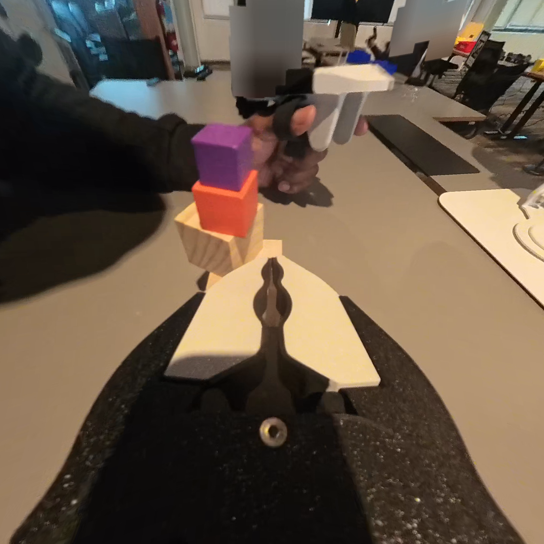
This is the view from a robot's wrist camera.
Prompt: If I drew a straight line from the point at [325, 145] to the grey table @ [368, 235], how long would it be?
Response: The distance separating the point at [325, 145] and the grey table @ [368, 235] is roughly 0.110 m.

Prompt: If I drew a straight line from the point at [390, 180] to the point at [296, 503], how long would it be?
Response: The distance separating the point at [390, 180] and the point at [296, 503] is roughly 0.387 m.

Prompt: If I drew a straight line from the point at [135, 71] to the point at [392, 150], how long would it be?
Response: The distance separating the point at [135, 71] and the point at [392, 150] is roughly 2.627 m.

Prompt: If I drew a straight line from the point at [488, 89] to the point at [199, 101], how long would it be?
Response: The distance separating the point at [488, 89] and the point at [199, 101] is roughly 2.992 m.

Prompt: Estimate depth: the grey table @ [368, 235].
Response: From the viewpoint of this photo, the grey table @ [368, 235] is 0.261 m away.

Prompt: The point at [488, 89] or the point at [325, 145], farther from camera?
Response: Out of the point at [488, 89] and the point at [325, 145], the one further from the camera is the point at [488, 89].

Prompt: At what distance from the camera does the point at [135, 71] appear?
Response: Along the camera's viewing axis, the point at [135, 71] is 2.004 m out.

Prompt: What's the depth to the point at [296, 503]?
Response: In camera coordinates, the point at [296, 503] has a depth of 0.039 m.

